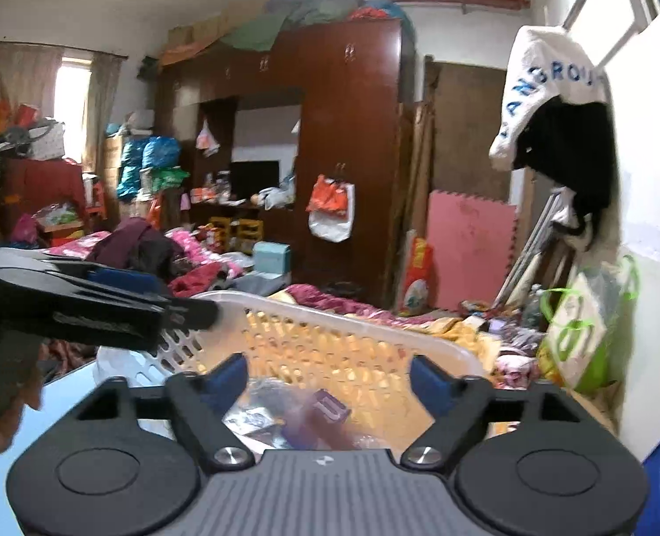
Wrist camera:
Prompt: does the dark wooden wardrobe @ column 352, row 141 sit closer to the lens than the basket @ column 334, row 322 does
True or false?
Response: false

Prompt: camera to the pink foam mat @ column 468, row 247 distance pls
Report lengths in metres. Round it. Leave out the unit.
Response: 2.46

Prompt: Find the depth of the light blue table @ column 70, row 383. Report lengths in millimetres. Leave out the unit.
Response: 306

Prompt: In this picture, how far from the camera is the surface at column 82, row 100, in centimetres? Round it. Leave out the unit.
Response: 246

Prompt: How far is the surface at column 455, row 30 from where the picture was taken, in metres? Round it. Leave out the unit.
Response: 2.18

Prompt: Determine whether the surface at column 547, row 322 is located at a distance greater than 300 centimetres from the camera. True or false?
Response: false

